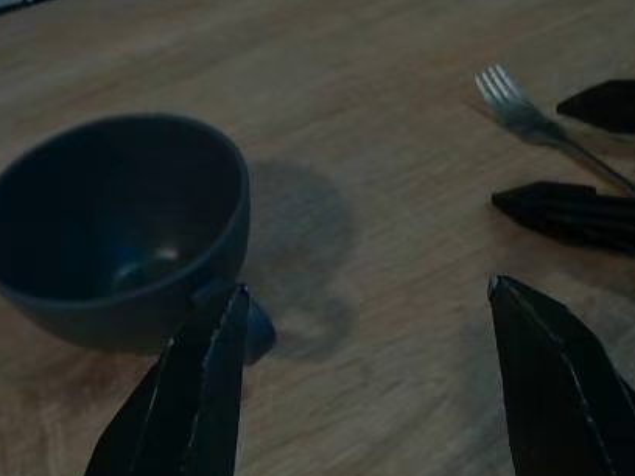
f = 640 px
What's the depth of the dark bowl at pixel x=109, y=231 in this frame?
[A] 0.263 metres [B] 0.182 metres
A
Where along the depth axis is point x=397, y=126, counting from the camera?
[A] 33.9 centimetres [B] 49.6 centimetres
A
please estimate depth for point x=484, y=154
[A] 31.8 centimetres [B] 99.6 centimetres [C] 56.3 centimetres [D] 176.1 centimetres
A
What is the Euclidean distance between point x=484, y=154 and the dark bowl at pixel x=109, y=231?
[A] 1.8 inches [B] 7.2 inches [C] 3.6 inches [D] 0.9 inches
B
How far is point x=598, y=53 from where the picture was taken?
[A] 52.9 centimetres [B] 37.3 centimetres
B
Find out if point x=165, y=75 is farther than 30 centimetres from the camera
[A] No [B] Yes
B
